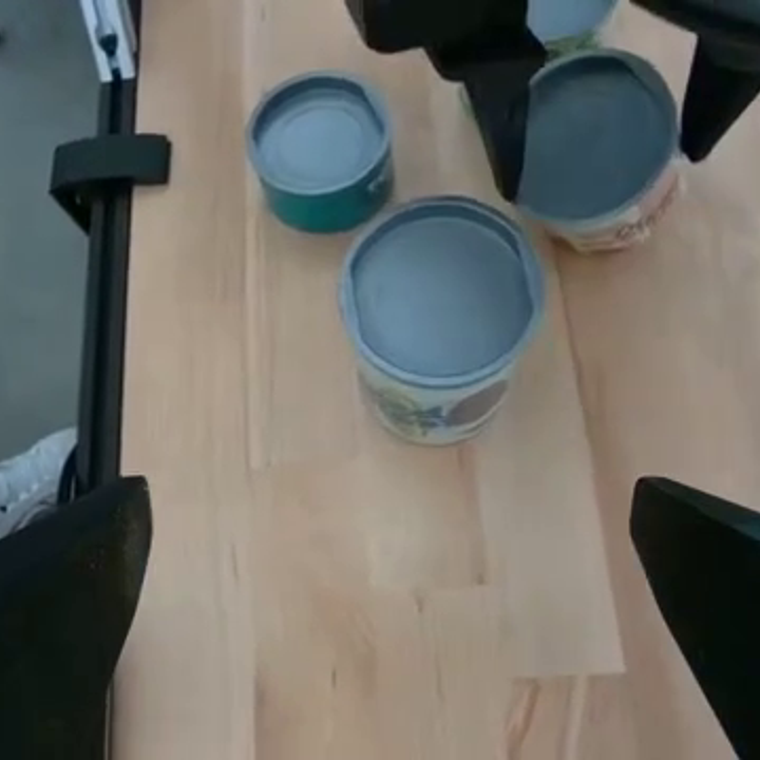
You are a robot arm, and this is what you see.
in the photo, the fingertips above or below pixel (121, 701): above
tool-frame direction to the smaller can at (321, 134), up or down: up
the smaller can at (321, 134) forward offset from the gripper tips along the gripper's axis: 8.9 inches
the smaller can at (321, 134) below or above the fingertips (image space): above
